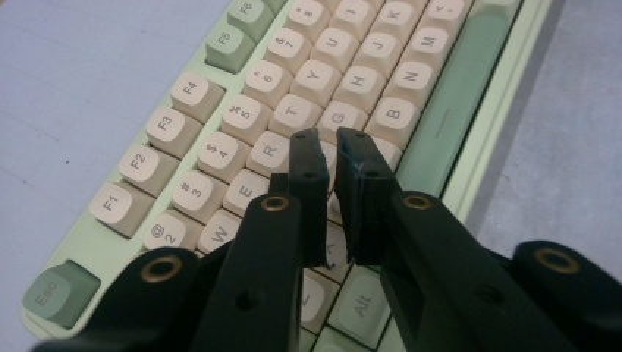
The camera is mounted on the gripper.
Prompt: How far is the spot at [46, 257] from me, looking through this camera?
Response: 167 mm

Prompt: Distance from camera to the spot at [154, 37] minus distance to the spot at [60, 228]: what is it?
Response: 40 mm

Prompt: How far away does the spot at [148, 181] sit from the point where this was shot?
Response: 127 mm

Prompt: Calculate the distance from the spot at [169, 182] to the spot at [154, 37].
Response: 133 mm

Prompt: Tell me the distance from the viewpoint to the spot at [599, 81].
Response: 142 mm

